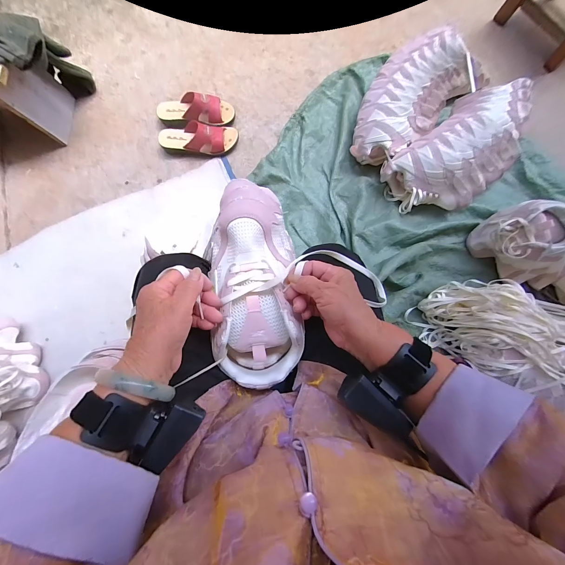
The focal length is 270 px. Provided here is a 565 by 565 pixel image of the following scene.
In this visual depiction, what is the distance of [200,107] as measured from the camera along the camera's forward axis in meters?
0.81

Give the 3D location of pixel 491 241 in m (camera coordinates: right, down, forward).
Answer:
(0.563, -0.111, 0.730)

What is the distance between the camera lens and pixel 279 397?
12.53 inches

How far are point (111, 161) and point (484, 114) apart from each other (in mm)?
1082

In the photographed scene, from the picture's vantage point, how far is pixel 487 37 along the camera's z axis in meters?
1.03

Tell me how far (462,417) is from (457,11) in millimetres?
1477

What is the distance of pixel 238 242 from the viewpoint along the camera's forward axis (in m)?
0.34

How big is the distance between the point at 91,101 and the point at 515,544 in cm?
128.0

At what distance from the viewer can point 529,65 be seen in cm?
99.3

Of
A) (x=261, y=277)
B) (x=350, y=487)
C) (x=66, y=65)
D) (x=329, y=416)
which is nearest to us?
(x=350, y=487)

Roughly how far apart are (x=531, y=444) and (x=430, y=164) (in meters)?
0.69

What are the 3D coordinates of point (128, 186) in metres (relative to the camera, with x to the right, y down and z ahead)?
(-0.464, -0.290, 0.819)

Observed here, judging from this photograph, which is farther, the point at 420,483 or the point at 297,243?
the point at 297,243

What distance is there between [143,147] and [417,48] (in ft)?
2.83

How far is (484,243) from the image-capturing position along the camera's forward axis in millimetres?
759

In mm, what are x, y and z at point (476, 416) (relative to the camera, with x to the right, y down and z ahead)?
(159, 109, 221)

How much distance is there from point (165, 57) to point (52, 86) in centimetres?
35.9

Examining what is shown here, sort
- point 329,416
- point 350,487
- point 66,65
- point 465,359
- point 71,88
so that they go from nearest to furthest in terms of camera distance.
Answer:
point 350,487, point 329,416, point 465,359, point 66,65, point 71,88

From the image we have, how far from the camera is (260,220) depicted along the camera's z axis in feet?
1.14

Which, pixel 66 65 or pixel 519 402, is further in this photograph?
pixel 66 65

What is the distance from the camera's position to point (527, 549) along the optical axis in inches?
5.83

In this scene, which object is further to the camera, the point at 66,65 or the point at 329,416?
the point at 66,65

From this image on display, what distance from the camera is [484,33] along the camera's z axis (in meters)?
1.03
